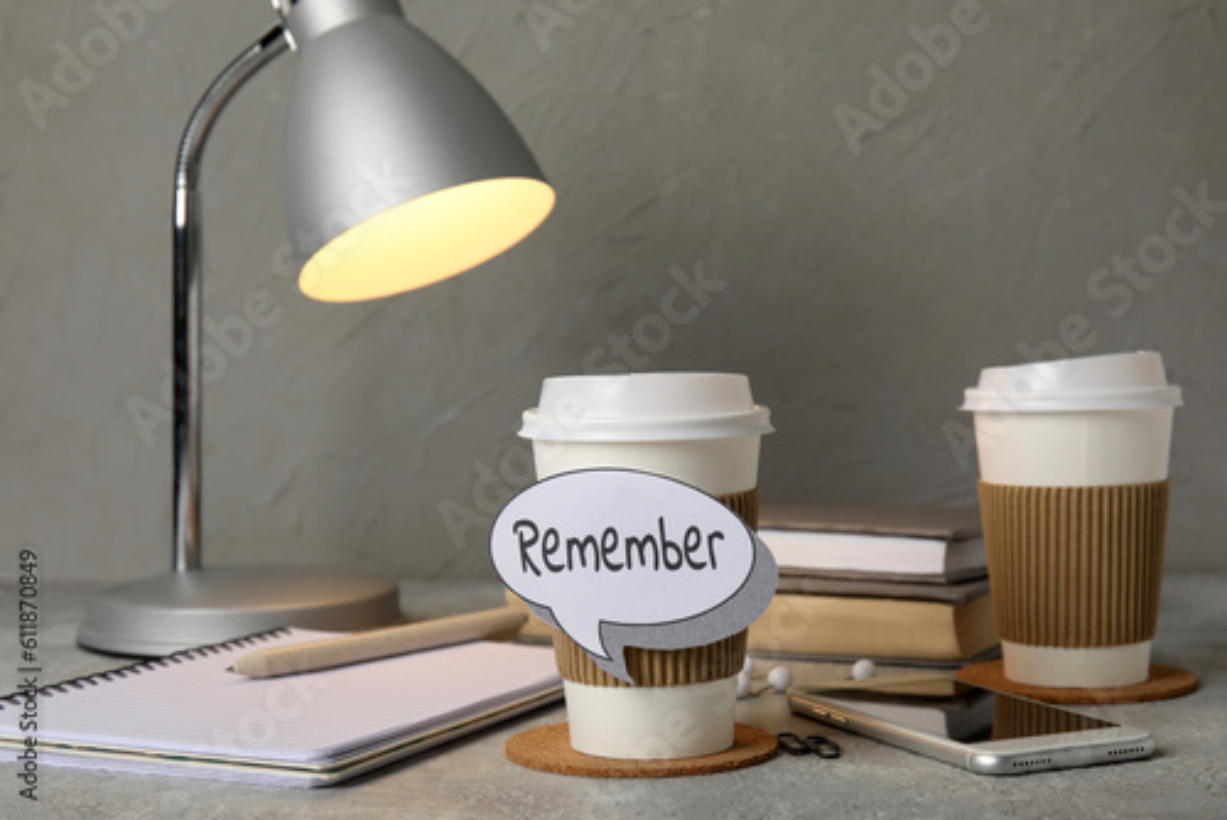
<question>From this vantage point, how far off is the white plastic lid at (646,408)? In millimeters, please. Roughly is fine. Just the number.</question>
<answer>738</answer>
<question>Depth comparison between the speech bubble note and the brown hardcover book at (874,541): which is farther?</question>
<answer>brown hardcover book</answer>
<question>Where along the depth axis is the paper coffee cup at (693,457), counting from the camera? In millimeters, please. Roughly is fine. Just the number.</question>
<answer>744</answer>
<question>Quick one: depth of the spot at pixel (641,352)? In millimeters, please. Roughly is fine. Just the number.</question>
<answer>1256</answer>
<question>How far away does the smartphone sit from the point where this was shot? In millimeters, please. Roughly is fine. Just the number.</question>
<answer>770</answer>
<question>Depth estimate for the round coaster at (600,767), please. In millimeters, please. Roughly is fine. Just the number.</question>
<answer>744</answer>
